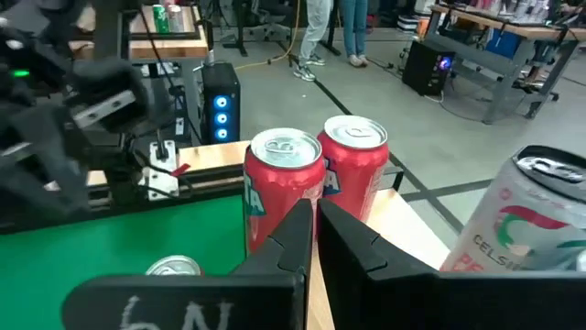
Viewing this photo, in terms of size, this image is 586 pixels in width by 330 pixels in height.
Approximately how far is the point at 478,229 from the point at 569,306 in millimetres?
185

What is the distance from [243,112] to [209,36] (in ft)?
3.725

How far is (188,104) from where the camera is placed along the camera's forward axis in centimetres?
163.9

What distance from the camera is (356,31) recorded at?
3.661 meters

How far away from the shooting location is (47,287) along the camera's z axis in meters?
0.399

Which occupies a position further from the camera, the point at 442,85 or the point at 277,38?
the point at 277,38

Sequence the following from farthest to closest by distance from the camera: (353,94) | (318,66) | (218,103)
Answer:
(318,66) > (353,94) > (218,103)

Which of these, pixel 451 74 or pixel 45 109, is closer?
pixel 45 109

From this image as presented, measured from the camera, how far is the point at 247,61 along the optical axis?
373.2 centimetres

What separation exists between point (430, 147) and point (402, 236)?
224.6 centimetres

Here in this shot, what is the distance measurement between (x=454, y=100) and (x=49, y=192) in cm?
354.4

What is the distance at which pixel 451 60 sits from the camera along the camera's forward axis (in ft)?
9.766

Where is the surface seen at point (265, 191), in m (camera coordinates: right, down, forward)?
(-0.019, 0.021, 0.217)

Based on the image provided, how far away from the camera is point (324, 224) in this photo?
0.293 ft

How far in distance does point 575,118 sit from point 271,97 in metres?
3.023

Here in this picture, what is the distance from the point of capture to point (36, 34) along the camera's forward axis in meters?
0.283

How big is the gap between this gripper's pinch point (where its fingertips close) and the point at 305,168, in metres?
0.107

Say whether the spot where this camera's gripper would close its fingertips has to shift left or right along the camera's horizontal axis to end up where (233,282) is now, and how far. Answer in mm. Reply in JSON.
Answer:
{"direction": "left", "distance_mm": 17}

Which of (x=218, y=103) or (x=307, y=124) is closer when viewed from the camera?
(x=218, y=103)

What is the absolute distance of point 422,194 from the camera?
73.35 inches

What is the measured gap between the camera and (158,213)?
521 millimetres

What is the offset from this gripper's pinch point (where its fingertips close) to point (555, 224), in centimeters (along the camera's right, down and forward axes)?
(12.8, 1.4, 4.5)

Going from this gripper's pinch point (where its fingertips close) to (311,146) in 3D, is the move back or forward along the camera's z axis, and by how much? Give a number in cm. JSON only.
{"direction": "forward", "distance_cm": 12.2}

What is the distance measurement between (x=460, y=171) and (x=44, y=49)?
231.6 cm

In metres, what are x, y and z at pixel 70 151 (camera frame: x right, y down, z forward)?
(-0.155, -0.007, 0.206)

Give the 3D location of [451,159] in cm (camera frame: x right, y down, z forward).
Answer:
(120.5, -2.1, 221.4)

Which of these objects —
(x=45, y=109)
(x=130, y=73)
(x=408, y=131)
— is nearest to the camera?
(x=45, y=109)
